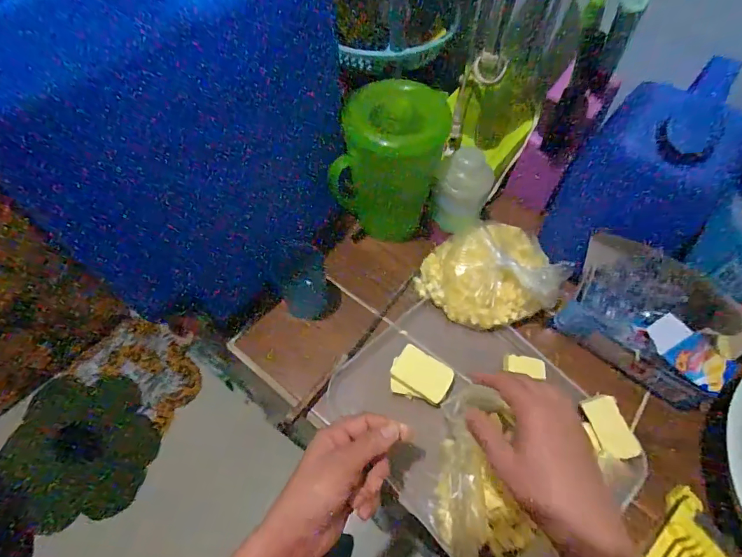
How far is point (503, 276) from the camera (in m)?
0.50
